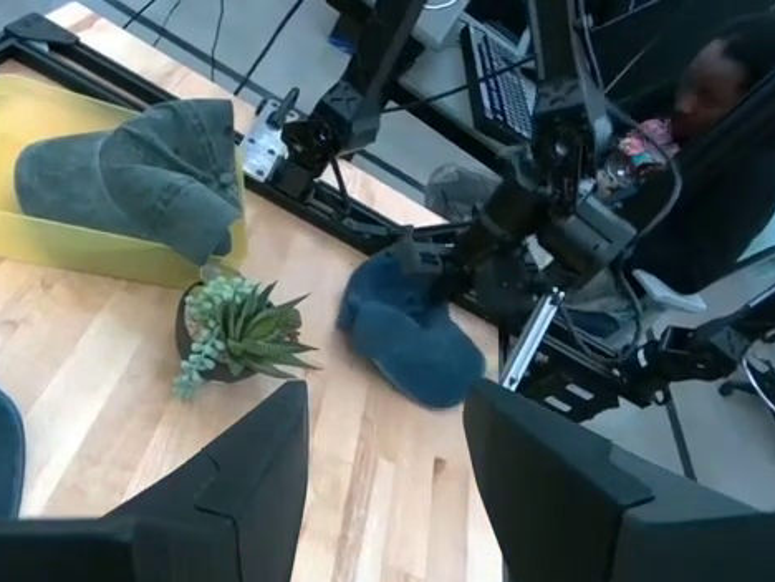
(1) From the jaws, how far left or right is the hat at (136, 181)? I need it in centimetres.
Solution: Should be 18.3 cm left.
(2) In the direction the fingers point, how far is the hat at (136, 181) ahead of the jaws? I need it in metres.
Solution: The hat at (136, 181): 0.384 m.
